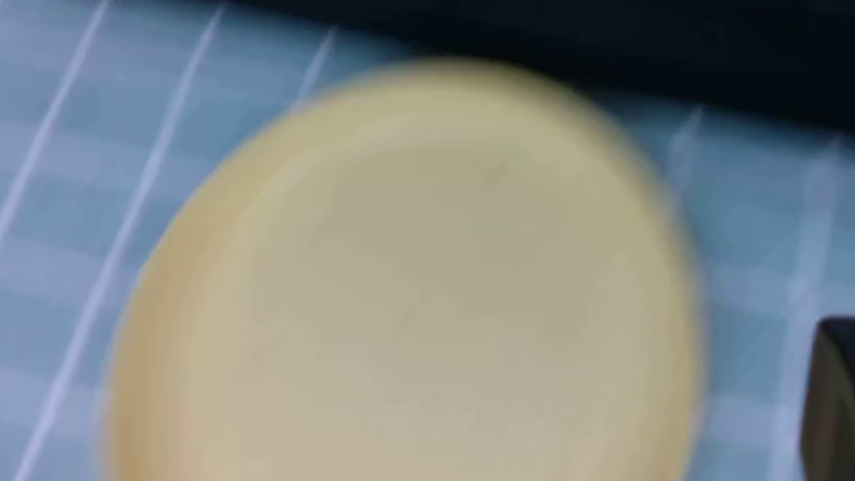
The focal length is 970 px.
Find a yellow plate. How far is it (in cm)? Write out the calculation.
Location: (425, 291)
Edges: (143, 278), (692, 278)
Apparent span = 692 - 143 = 549 px
Real span ≈ 18.4 cm
Depth = focal length · real span / apparent span = 970 · 18.4 / 549 = 32.5 cm
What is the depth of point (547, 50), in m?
0.356
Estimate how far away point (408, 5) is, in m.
0.366
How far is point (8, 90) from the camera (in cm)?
38.0
